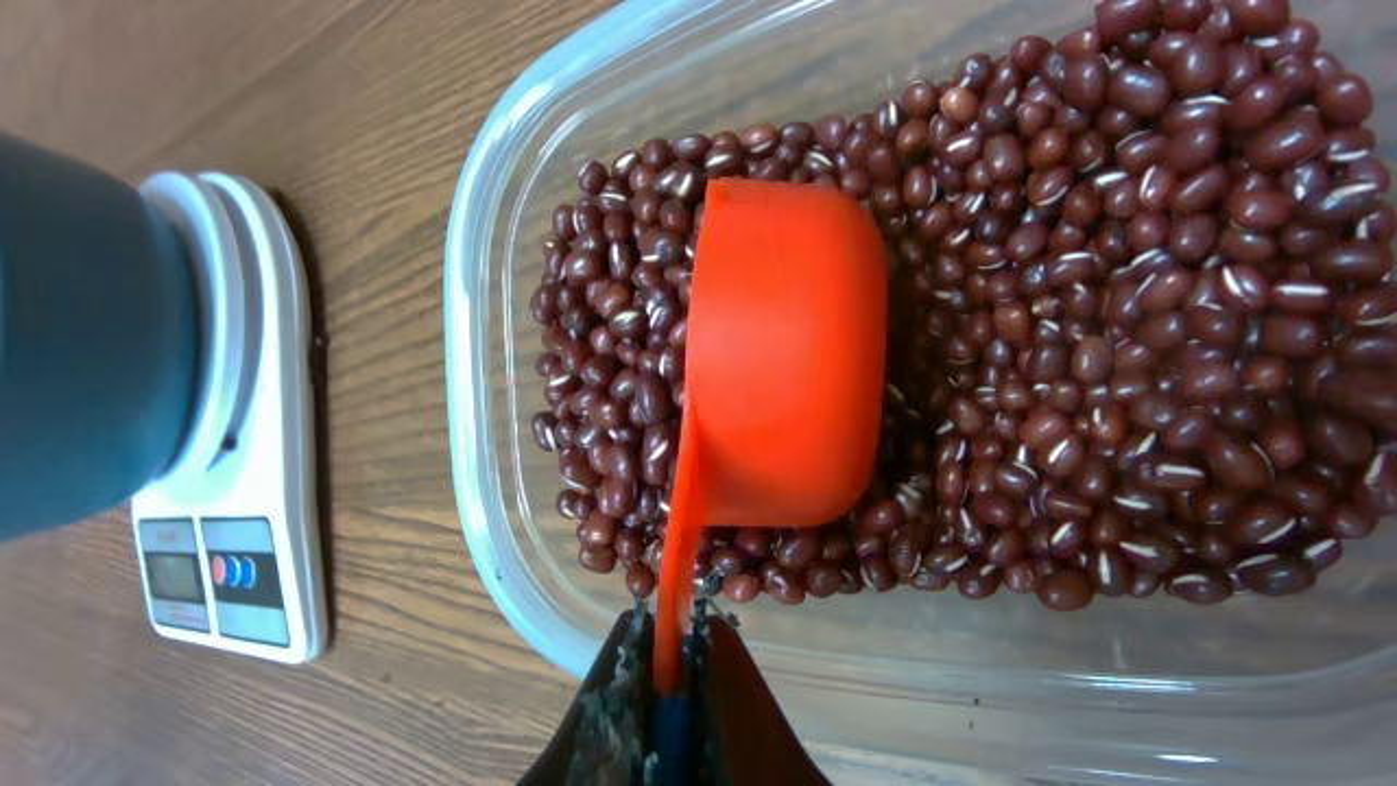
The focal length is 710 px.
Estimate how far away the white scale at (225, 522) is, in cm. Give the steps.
Real size ≈ 21.3 cm
Edge pixels: (207, 173), (235, 652)
Apparent size = √((235 − 207)² + (652 − 173)²) = 480 px
Depth = focal length × real size ÷ apparent size = 710 × 21.3 ÷ 480 = 31.5 cm
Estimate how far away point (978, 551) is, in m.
0.12
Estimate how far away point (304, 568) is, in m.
0.29
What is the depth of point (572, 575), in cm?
13.7
